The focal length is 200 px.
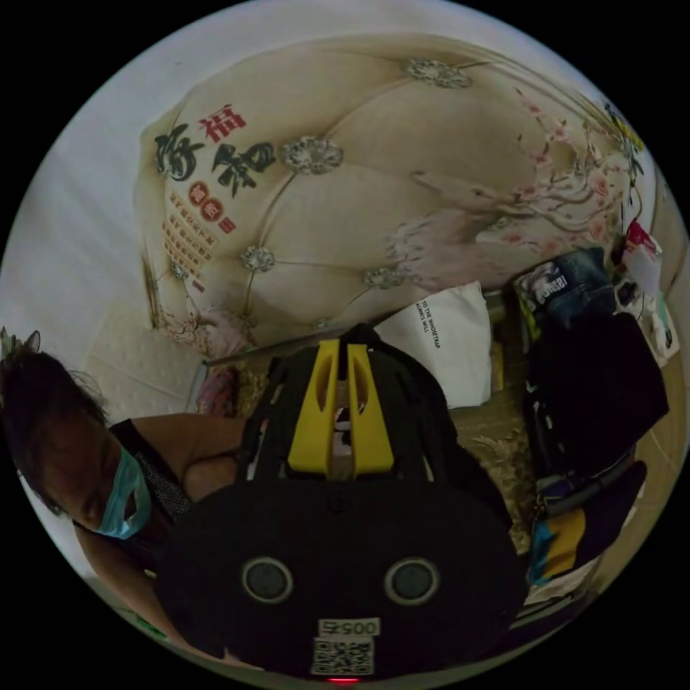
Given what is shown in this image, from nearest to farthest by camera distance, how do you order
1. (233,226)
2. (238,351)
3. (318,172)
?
(318,172) → (233,226) → (238,351)

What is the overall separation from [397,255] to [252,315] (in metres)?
0.747

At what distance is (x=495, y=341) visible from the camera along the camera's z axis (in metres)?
0.685

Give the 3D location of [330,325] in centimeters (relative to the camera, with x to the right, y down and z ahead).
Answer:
(-5.0, -13.2, 99.6)

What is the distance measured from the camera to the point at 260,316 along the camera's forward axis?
38.04 inches

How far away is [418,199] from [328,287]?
44.7 centimetres

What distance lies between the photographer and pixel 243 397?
130.5 cm

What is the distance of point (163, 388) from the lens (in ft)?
4.678

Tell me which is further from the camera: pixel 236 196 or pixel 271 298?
pixel 271 298

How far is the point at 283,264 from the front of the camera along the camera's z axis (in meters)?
0.655

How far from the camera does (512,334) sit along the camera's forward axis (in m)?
0.654

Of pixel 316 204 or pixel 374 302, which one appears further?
pixel 374 302

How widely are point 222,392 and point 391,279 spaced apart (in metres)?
1.346

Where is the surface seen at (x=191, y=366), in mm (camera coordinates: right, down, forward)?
(-1544, 139, 1753)

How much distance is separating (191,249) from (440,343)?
1010 millimetres

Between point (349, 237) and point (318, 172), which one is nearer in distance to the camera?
point (318, 172)

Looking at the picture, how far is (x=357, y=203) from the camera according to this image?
440 mm

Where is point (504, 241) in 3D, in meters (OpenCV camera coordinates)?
(0.495, -0.338, 0.439)

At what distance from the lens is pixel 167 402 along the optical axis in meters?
1.465

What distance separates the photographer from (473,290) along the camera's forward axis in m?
0.607

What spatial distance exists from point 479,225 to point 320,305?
66.3 centimetres

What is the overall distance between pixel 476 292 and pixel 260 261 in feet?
2.536

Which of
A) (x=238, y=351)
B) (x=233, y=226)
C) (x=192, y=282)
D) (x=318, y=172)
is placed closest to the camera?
(x=318, y=172)
